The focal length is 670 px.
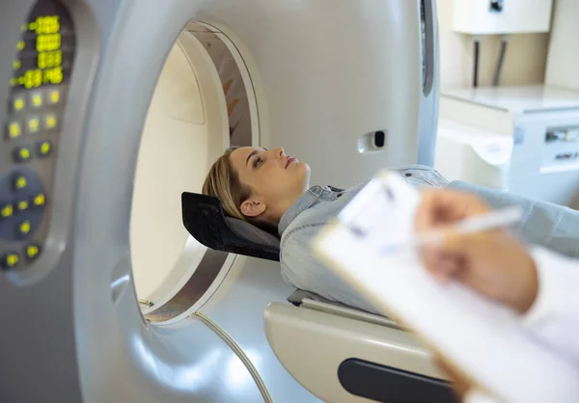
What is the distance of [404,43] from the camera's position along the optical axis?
1219mm

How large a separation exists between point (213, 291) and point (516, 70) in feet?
6.32

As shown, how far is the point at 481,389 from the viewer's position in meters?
0.42

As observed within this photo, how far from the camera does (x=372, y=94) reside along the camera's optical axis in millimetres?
1193

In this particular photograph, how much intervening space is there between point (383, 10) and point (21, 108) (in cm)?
75

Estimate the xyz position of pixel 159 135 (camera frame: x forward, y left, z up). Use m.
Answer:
(1.42, 0.27, 0.14)

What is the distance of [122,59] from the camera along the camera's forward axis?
0.63 metres

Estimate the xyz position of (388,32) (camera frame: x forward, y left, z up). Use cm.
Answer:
(118, -17, 30)

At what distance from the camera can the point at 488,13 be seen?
2387 millimetres

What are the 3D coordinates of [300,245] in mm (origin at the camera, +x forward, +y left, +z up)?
(933, -15, -61)

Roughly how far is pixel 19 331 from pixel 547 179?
1916 mm

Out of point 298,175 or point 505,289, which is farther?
point 298,175

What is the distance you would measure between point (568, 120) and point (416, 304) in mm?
1964

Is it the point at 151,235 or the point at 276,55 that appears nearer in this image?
the point at 276,55

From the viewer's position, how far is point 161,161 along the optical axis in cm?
142

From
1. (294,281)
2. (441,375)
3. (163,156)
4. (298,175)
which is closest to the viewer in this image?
(441,375)

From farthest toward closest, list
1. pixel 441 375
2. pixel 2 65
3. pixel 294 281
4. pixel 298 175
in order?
1. pixel 298 175
2. pixel 294 281
3. pixel 441 375
4. pixel 2 65

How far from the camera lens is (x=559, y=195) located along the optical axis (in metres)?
2.24

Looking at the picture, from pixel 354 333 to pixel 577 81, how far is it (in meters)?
1.97

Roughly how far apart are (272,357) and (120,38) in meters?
0.64

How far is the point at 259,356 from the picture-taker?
1.08 metres

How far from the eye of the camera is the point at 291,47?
111 centimetres

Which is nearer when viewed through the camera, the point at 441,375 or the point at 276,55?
the point at 441,375
